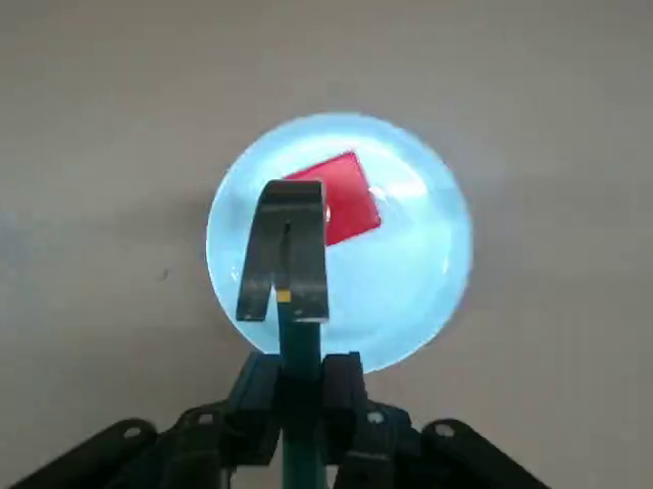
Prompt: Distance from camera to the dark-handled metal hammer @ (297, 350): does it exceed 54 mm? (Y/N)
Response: Y.

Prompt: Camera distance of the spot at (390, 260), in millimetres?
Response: 292 mm, roughly.

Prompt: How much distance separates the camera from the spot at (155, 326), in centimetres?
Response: 31.0 cm.

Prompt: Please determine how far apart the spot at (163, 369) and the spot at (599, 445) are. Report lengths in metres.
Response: Approximately 0.348 m.

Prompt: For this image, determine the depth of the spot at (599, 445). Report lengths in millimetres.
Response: The depth is 305 mm.

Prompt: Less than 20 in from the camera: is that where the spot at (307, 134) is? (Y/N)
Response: Y.

